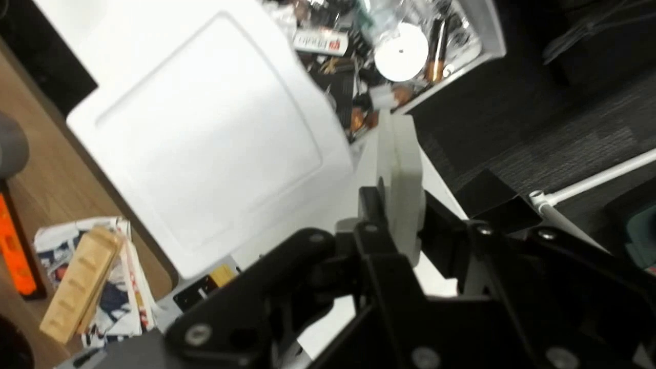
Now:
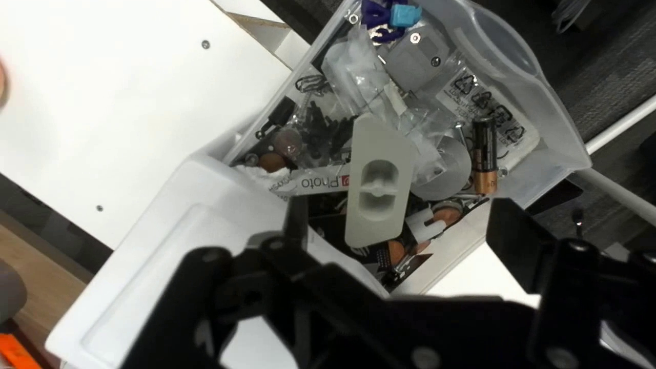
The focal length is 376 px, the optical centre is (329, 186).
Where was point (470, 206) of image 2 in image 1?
[418, 91]
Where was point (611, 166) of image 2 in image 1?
[577, 218]
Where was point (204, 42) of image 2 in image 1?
out of view
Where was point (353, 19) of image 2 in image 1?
out of view
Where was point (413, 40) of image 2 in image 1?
out of view
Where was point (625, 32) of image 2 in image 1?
[610, 98]
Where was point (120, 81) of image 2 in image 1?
out of view
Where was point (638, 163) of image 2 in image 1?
[602, 221]
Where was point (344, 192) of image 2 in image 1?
[327, 57]
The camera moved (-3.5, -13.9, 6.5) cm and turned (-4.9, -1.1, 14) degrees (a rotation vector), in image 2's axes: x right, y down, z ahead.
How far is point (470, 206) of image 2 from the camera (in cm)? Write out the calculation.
In image 1: (418, 91)
Lens distortion: small
With the camera's turn undone = (418, 91) rotated by (4.9, 1.1, -14) degrees = (398, 35)
Shift in y = 35 - 206 = -171 px
Pixels from centre = 35 - 186 = -151 px
Depth = (focal length * move down - pixels from centre * move ahead) / shift = (376 * (-13.9) - (-151) * 6.5) / (-171) = (-5226.4 - (-981.5)) / (-171) = -4244.9 / (-171) = 24.8 cm
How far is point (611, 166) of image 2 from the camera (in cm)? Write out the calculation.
In image 1: (577, 218)
Lens distortion: small
With the camera's turn undone = (577, 218) rotated by (4.9, 1.1, -14) degrees = (585, 124)
Shift in y = 124 - 166 = -42 px
Pixels from centre = 124 - 186 = -62 px
Depth = (focal length * move down - pixels from centre * move ahead) / shift = (376 * (-13.9) - (-62) * 6.5) / (-42) = (-5226.4 - (-403)) / (-42) = -4823.4 / (-42) = 114.8 cm
